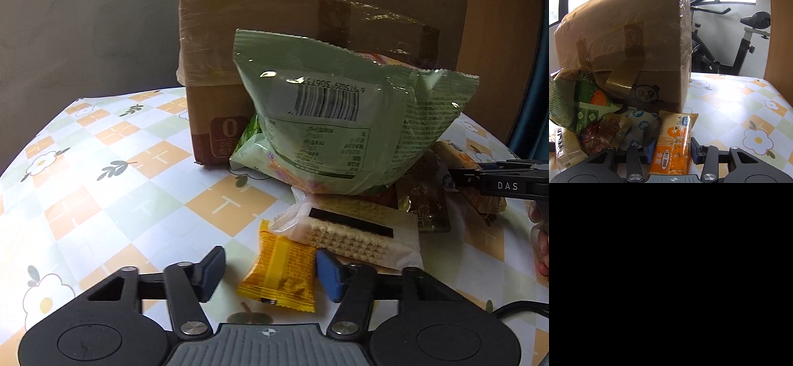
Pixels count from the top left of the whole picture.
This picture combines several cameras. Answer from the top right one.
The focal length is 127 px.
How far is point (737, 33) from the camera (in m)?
0.939
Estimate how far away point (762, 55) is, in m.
0.842
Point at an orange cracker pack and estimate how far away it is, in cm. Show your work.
Position in the image: (673, 144)
Opposite edges: (656, 143), (690, 144)
Span in the image = sqrt((690 - 656)**2 + (144 - 143)**2) = 34 px
Real span ~ 3.2 cm
Depth = focal length * real span / span in the image = 127 * 3.2 / 34 = 12.0 cm
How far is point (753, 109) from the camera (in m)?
0.250
